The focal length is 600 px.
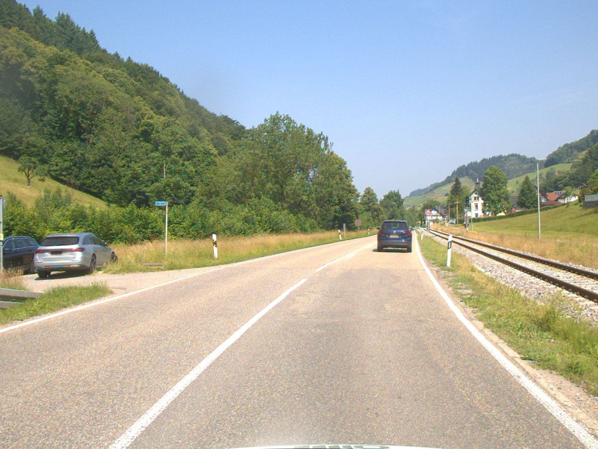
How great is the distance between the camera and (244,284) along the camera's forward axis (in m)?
15.7

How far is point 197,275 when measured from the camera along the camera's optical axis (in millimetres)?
18702

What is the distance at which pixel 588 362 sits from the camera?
6.37 m

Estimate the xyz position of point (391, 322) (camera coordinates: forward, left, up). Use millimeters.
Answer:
(9721, -1491, -1505)

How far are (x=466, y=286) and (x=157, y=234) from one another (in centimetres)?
4258

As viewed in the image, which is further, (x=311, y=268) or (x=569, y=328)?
(x=311, y=268)

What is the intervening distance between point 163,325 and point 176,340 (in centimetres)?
116

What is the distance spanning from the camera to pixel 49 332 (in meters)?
8.62

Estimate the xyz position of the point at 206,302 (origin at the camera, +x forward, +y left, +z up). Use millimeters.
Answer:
(12265, 1873, -1495)

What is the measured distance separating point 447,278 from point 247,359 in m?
11.3

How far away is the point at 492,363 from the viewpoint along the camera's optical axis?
683 centimetres

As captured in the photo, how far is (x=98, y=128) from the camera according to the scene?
74.6 metres

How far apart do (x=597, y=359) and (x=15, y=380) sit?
20.4ft

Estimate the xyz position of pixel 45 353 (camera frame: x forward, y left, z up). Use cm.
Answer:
(728, 304, -147)

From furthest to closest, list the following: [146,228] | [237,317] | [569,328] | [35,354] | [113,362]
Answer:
[146,228] > [237,317] > [569,328] > [35,354] > [113,362]

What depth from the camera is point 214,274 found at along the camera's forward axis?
18.6 meters

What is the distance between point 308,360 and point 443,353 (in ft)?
5.48

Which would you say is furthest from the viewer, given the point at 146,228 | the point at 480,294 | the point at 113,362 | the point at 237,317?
the point at 146,228

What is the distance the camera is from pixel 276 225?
7487cm

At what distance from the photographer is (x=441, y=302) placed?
39.4ft

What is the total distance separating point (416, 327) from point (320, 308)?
2.67 metres

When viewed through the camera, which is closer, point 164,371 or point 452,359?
point 164,371

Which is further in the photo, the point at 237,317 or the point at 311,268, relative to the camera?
the point at 311,268
